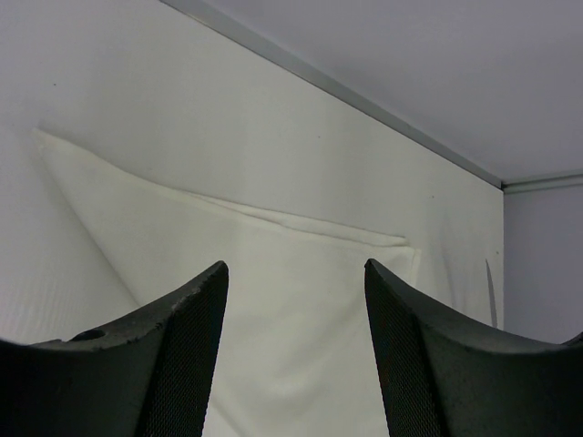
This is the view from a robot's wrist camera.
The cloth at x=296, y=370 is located 28 centimetres from the end effector's fingertips.
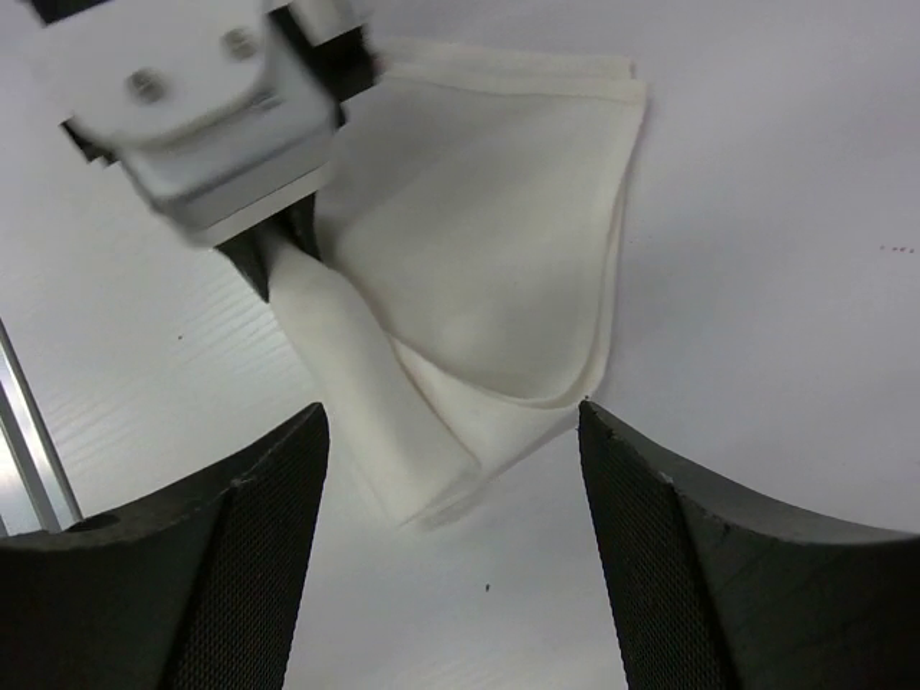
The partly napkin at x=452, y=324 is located 13 centimetres from the end effector's fingertips.
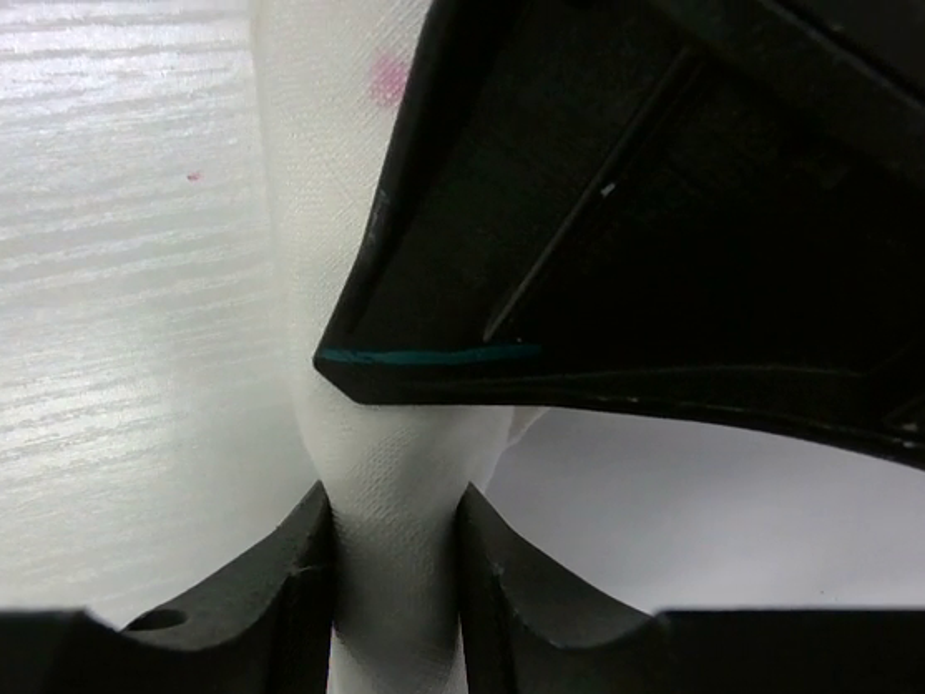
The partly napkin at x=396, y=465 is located 3 centimetres from the end effector's fingertips.
